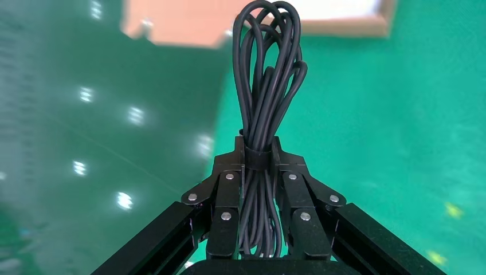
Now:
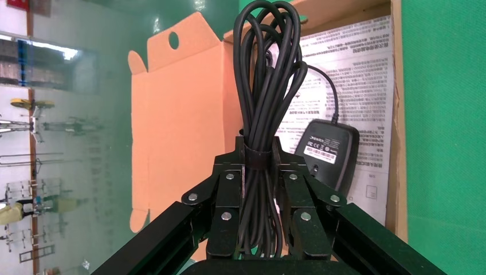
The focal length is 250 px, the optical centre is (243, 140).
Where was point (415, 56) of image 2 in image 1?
out of view
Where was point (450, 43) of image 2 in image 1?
out of view
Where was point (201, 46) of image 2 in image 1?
out of view
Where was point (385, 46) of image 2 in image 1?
out of view
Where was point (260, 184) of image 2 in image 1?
moved
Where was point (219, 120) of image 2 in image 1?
out of view
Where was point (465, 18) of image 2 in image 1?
out of view
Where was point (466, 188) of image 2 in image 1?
out of view
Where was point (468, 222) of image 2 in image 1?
out of view
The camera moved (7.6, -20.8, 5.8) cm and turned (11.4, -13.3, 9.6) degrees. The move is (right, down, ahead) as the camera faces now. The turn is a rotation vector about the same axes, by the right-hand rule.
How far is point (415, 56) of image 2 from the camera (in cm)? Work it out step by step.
In image 1: out of view, so can't triangulate
Estimated depth ≈ 20.1 cm
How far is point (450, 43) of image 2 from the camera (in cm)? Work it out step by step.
In image 1: out of view, so can't triangulate
Estimated depth ≈ 18.6 cm
